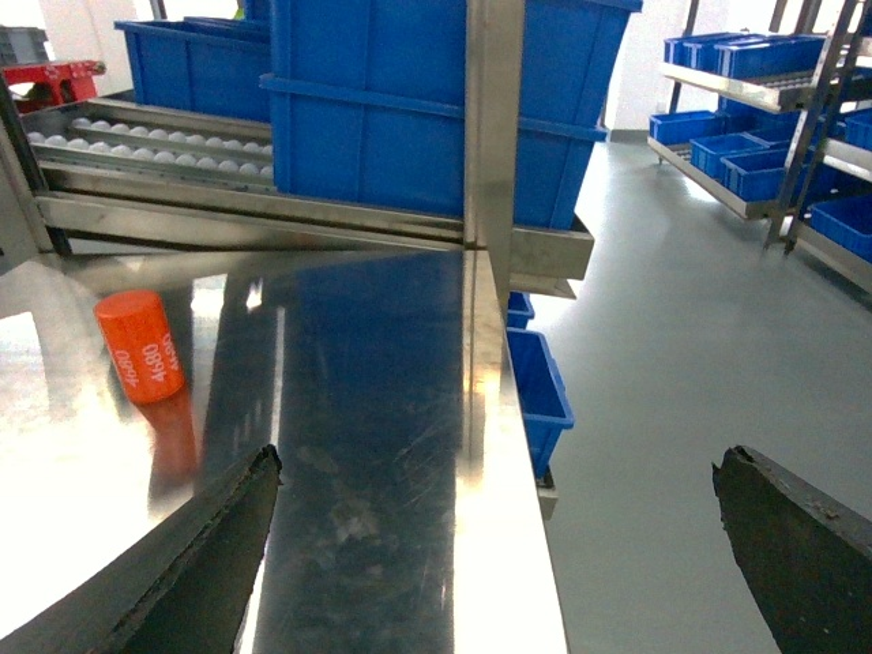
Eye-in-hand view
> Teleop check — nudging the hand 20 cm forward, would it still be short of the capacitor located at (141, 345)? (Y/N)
Y
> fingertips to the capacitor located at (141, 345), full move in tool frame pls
left: 25.3 cm, down: 14.9 cm, forward: 28.8 cm
